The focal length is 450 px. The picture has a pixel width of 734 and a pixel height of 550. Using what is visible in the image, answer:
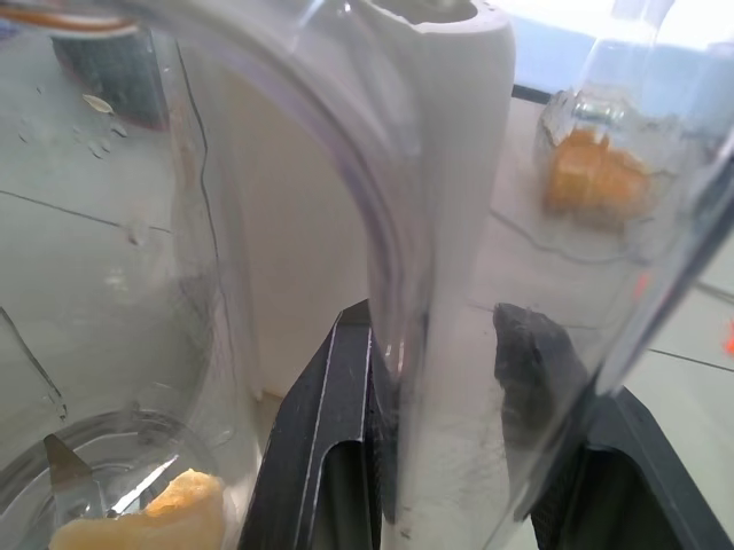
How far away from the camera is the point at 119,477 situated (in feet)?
0.39

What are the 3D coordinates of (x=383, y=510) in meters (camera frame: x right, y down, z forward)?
(0.003, 0.036, 0.068)

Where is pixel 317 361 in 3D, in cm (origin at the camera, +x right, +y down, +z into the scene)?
(-0.7, 1.3, 6.7)

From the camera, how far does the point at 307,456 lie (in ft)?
0.18

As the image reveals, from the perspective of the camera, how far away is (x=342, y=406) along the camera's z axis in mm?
61

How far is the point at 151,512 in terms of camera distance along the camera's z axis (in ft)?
0.33

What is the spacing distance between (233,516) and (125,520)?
0.03m

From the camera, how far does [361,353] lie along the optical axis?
6.8 centimetres

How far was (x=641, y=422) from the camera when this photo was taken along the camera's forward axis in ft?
0.21

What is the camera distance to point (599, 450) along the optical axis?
5.8 cm

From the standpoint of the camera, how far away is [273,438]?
0.06m

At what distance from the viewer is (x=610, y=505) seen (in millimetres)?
59

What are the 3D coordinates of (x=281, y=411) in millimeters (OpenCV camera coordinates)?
(-11, 19, 61)
